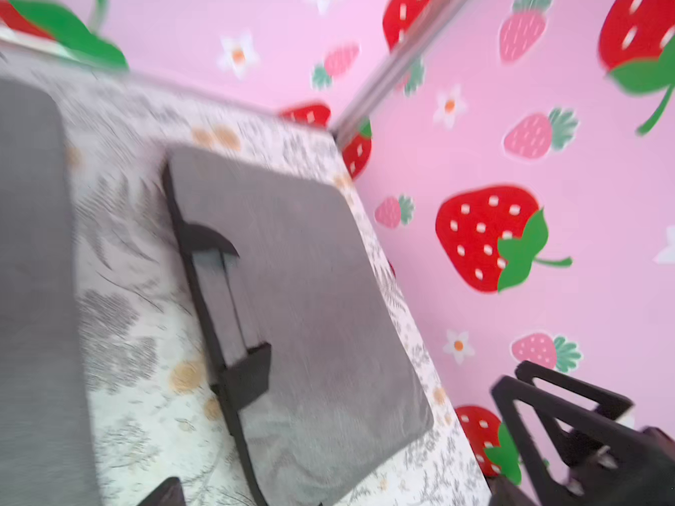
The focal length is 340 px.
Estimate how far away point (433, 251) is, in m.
0.644
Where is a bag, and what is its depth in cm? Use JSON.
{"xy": [304, 320], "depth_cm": 39.7}
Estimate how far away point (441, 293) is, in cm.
64.8
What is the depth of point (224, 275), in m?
0.350
